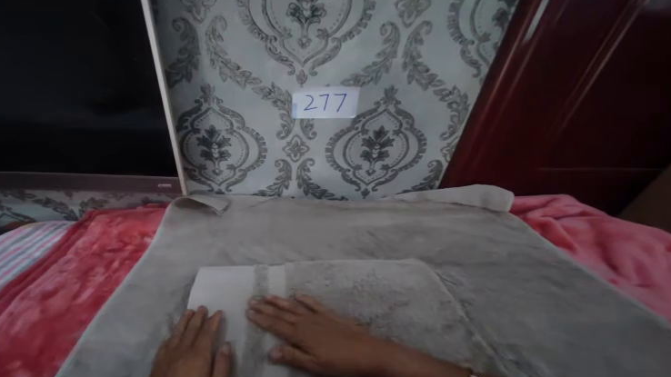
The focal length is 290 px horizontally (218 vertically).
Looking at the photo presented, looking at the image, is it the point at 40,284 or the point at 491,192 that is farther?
the point at 491,192

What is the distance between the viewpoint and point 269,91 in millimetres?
566

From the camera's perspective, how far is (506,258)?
61.5 cm

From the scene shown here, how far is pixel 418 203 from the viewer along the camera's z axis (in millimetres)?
730

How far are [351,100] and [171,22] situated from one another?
0.36 meters

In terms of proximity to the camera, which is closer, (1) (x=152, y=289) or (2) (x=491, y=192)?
(1) (x=152, y=289)

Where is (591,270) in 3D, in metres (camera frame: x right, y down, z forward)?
(0.455, 0.202, 0.634)

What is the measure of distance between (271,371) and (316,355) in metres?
0.05

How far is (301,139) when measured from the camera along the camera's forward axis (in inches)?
25.01

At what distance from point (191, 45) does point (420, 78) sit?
427 mm

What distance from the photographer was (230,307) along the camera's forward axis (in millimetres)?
360

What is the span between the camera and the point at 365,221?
0.67m

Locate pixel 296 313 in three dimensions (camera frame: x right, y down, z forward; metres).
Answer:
(-0.051, 0.212, 0.358)

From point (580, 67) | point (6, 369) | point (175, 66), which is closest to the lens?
point (6, 369)

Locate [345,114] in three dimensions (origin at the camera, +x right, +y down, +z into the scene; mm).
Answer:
(13, -195, 629)

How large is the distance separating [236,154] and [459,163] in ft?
1.66

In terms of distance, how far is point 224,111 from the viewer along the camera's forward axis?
0.56 m

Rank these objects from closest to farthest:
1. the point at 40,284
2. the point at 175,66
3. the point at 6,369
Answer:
1. the point at 6,369
2. the point at 40,284
3. the point at 175,66

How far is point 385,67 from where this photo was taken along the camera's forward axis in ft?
1.97

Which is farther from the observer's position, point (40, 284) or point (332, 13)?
point (332, 13)

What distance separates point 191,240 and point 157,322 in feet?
0.73

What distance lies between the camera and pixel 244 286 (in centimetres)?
40.5

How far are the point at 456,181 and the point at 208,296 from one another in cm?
64.2
